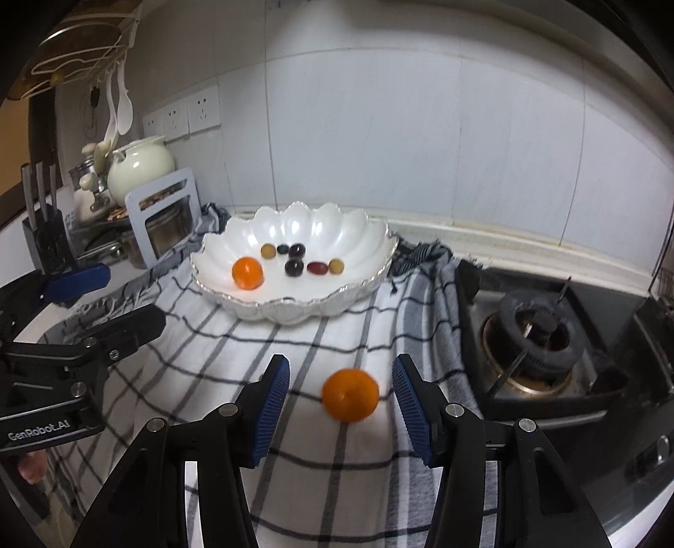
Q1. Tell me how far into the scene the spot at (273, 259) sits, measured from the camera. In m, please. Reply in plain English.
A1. The range from the camera to the spot at (273, 259) is 0.417 m.

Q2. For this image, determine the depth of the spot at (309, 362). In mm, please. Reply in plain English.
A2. The range from the camera to the spot at (309, 362) is 260 mm.

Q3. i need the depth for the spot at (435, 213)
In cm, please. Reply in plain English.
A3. The spot at (435, 213) has a depth from the camera of 43.4 cm.

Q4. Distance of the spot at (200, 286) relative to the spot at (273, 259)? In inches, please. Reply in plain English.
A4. The spot at (273, 259) and the spot at (200, 286) are 6.7 in apart.

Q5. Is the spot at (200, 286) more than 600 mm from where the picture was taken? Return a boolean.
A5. false

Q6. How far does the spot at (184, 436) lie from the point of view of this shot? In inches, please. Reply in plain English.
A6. The spot at (184, 436) sits 2.4 in from the camera.

